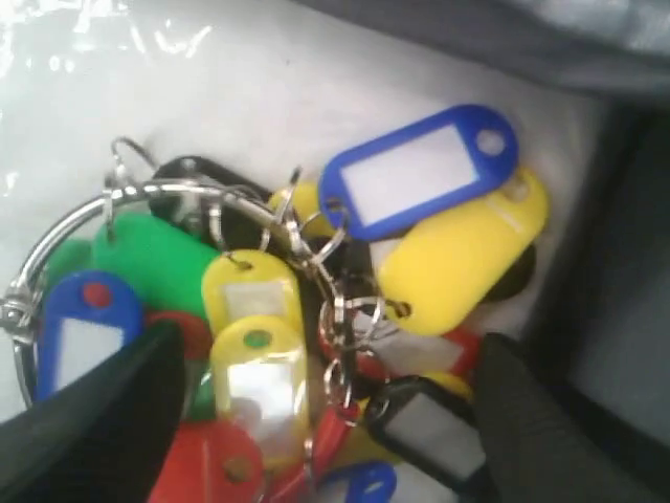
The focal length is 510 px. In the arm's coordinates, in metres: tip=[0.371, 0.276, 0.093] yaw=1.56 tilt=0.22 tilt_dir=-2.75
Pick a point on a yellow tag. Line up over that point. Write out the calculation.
Yellow tag: at (456, 252)
Going straight down, the gripper lands at: (331, 367)
Error right in the picture ≈ 0.027 m
Error up in the picture ≈ 0.029 m
Picture right, in the arm's axes = (cos(yaw), sin(yaw)) = (cos(1.56), sin(1.56)) = (0.011, 1.000)
Picture up, in the arm's axes = (-sin(yaw), cos(yaw)) = (-1.000, 0.011)
Move = error right · picture right + error up · picture up = 0.027 · (0.011, 1.000) + 0.029 · (-1.000, 0.011) = (-0.029, 0.027) m
Target = tip + move = (0.371, 0.276) + (-0.029, 0.027) = (0.342, 0.303) m
Distance to move = √((-0.029)² + 0.027²) = 0.040 m
Already lined up (within 0.02 m)? 0.040 ≥ 0.02, so no
